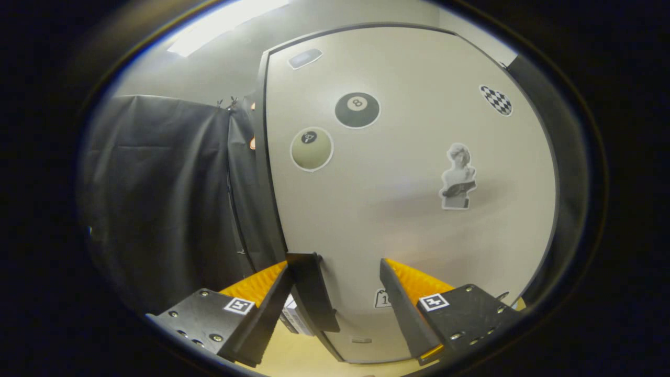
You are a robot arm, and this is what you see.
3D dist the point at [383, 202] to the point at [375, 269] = 7.0 cm
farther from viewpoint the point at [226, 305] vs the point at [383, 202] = the point at [383, 202]
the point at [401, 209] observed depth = 12.9 cm
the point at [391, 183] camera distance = 13.0 cm
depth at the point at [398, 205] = 13.0 cm
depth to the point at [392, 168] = 12.8 cm
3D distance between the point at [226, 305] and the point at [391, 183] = 14.8 cm
